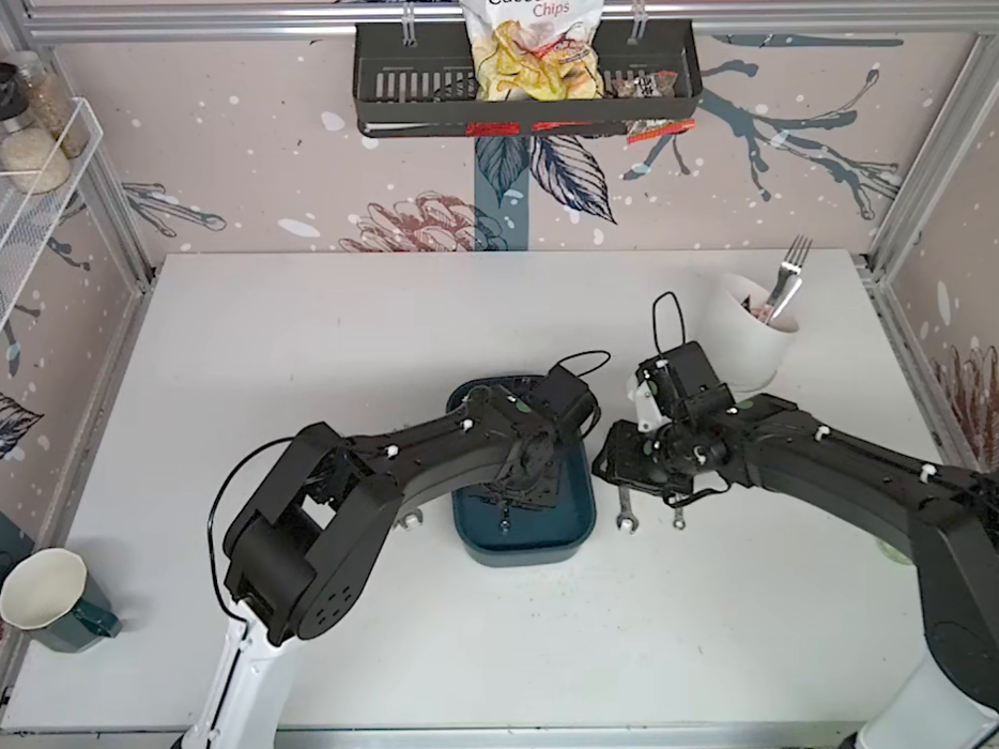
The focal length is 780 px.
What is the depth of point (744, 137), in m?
1.142
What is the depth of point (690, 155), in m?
1.168
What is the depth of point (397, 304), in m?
1.248
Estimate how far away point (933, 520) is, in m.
0.486
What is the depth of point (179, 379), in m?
1.110
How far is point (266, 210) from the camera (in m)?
1.216
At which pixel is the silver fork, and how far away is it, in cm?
(789, 271), 105.4 cm
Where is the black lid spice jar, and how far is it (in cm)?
(30, 163), 84.6 cm
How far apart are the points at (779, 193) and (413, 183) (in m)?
0.569
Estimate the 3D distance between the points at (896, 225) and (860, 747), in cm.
81.8
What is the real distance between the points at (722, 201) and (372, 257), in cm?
56.3
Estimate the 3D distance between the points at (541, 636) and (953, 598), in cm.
49.3
